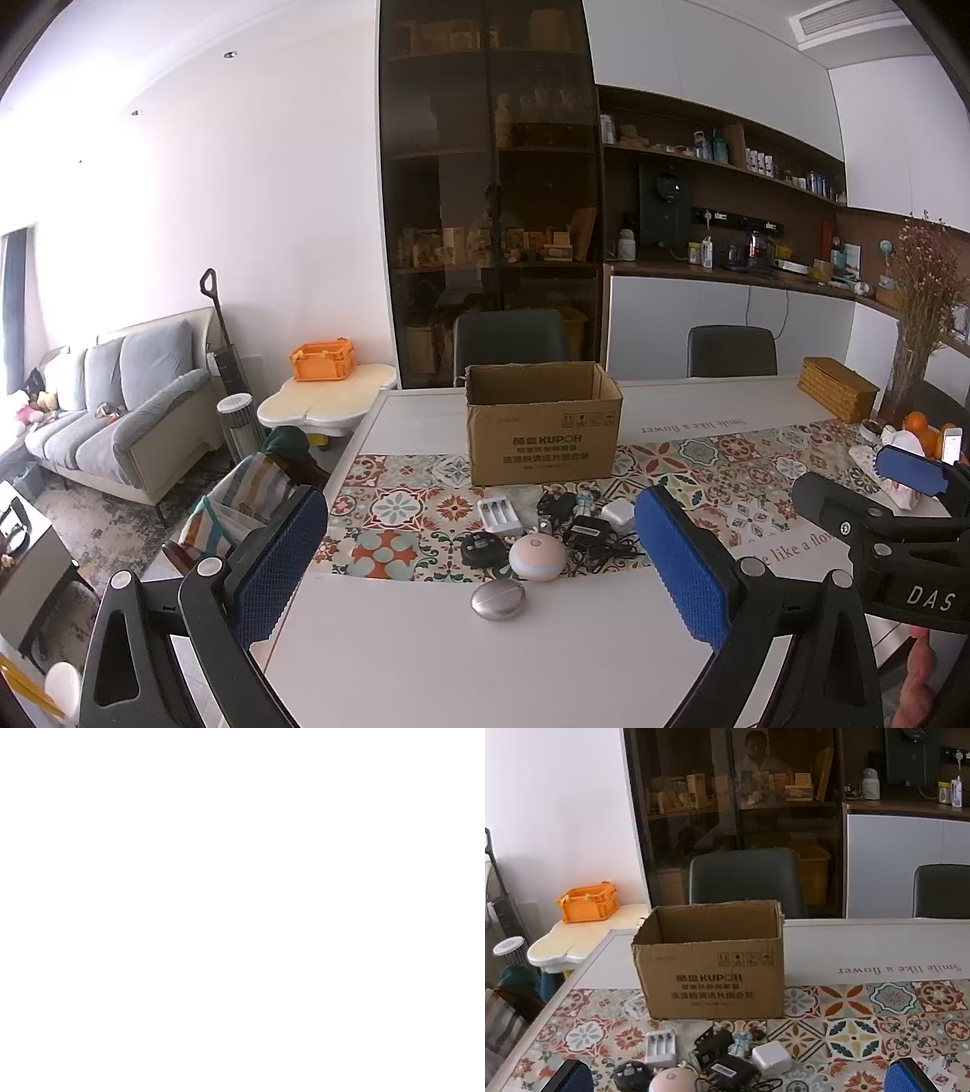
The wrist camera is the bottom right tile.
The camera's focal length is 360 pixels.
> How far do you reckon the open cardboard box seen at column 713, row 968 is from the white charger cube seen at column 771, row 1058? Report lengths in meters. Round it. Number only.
0.16
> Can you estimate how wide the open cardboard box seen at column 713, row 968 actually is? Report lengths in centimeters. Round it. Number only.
23
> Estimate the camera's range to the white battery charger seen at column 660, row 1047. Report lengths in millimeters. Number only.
533
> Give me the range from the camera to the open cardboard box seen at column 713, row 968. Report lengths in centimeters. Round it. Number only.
52
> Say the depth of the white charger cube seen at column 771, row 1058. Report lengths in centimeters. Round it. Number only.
46
